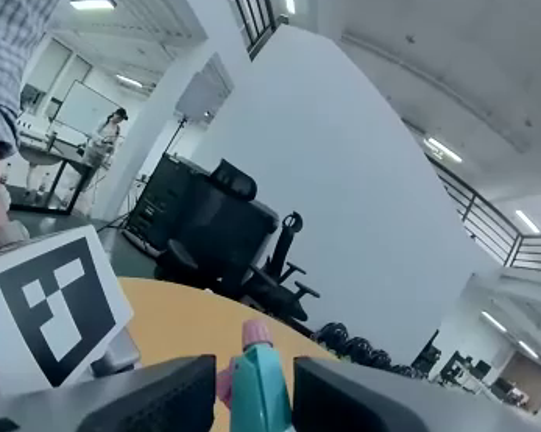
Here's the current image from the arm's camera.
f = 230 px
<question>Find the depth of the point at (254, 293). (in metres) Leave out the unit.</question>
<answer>1.88</answer>
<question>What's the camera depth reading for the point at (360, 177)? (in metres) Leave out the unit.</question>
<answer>2.57</answer>
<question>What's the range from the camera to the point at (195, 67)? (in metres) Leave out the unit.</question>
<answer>2.41</answer>
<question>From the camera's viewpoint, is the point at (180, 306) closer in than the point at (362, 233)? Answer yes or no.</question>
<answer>yes</answer>
